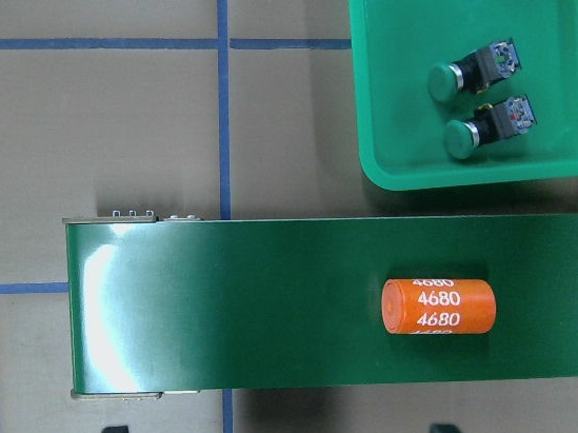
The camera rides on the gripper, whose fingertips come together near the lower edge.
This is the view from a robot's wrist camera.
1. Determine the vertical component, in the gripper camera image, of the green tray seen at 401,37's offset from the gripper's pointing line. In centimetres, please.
23.9 cm up.
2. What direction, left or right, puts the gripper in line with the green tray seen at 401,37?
Right.
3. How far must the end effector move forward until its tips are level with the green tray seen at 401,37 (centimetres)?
About 35.2 cm.
